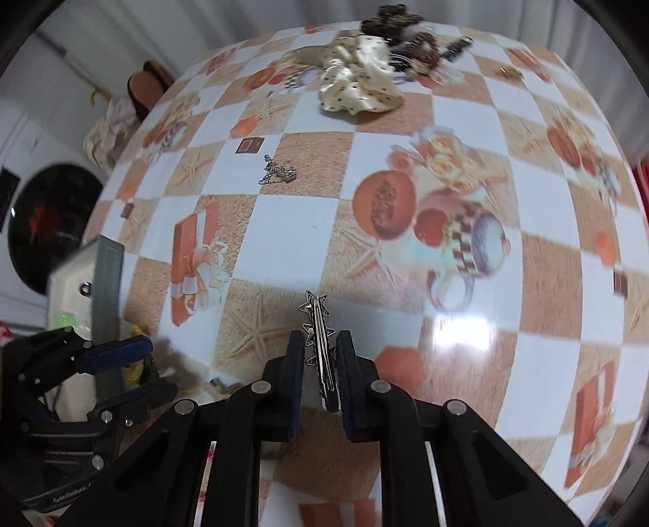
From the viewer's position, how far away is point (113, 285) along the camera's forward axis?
19.1 centimetres

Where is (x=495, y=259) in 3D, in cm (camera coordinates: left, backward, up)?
(-10.6, -13.0, 0.4)

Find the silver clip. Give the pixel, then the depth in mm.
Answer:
(321, 345), 124 mm

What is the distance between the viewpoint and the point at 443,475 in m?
0.049

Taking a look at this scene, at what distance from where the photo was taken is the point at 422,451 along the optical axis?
0.048 m

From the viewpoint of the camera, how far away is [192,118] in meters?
0.257

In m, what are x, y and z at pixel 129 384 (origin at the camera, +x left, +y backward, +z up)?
(0.179, -0.159, -0.108)

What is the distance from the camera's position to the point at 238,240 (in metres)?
0.176

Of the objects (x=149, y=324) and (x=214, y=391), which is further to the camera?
(x=149, y=324)

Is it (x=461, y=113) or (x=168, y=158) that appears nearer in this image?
(x=461, y=113)

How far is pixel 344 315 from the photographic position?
143mm

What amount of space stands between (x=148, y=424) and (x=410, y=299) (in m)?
0.241

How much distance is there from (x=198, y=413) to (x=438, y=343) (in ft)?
0.399

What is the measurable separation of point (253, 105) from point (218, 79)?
0.145 m

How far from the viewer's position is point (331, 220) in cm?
16.3

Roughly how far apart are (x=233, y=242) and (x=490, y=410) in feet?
0.675

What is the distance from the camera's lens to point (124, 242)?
21.8 centimetres

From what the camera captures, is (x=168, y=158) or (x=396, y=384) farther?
(x=168, y=158)
